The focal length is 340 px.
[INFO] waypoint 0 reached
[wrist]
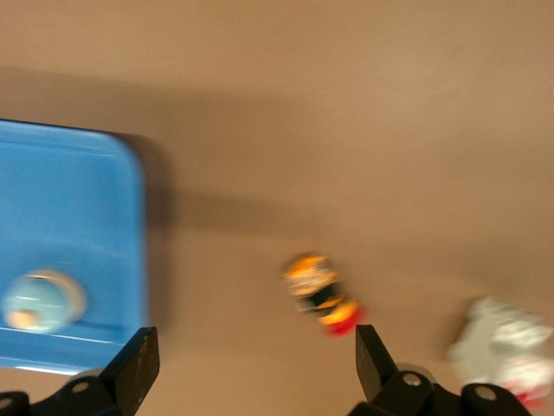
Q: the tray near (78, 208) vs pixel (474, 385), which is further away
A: The tray near (78, 208).
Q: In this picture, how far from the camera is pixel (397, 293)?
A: 33.7 cm.
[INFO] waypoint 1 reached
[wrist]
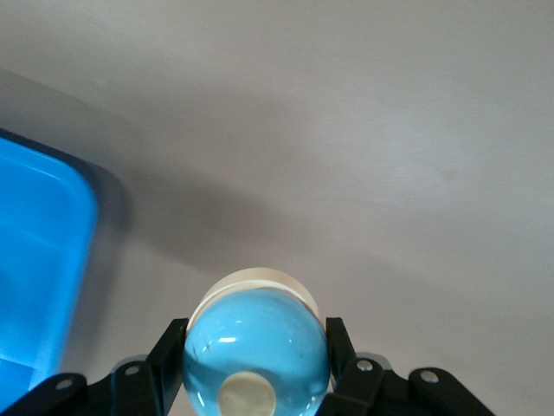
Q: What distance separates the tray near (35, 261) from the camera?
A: 29.0 cm.
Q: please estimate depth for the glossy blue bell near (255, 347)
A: 11.5 cm.
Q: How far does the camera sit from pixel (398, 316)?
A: 29.8 cm.
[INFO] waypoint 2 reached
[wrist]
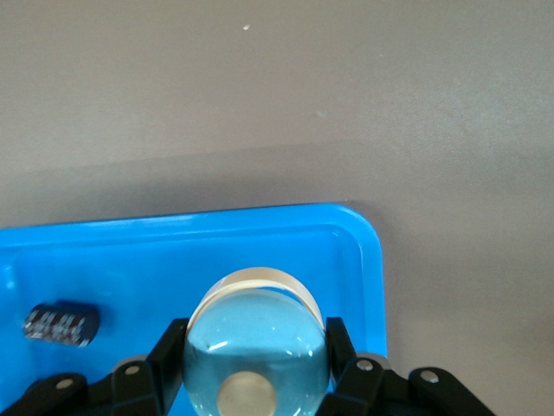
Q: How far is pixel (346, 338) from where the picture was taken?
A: 13.3 cm.
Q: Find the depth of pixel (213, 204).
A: 26.5 cm.
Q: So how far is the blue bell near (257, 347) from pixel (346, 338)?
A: 3.8 cm.
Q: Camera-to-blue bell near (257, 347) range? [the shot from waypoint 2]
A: 11.6 cm.
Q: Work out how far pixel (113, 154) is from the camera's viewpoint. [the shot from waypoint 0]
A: 27.7 cm.
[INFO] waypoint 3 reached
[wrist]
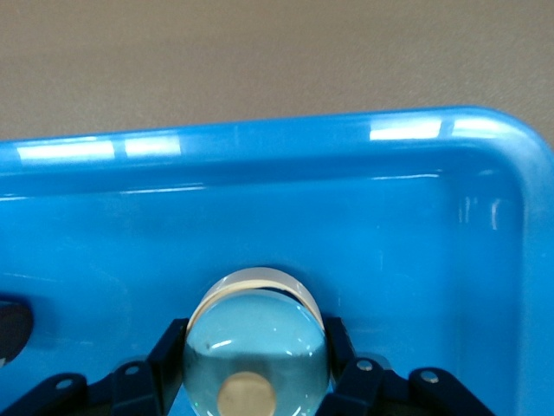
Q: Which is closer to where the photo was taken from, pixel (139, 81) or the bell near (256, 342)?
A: The bell near (256, 342).
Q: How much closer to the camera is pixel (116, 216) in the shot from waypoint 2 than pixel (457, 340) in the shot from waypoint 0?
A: 7.4 cm.
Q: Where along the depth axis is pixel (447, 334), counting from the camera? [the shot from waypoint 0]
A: 34.8 cm.
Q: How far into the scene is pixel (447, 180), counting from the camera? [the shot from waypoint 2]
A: 24.1 cm.
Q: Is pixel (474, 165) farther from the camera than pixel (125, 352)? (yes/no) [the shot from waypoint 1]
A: No.
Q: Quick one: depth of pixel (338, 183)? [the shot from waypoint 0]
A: 30.5 cm.
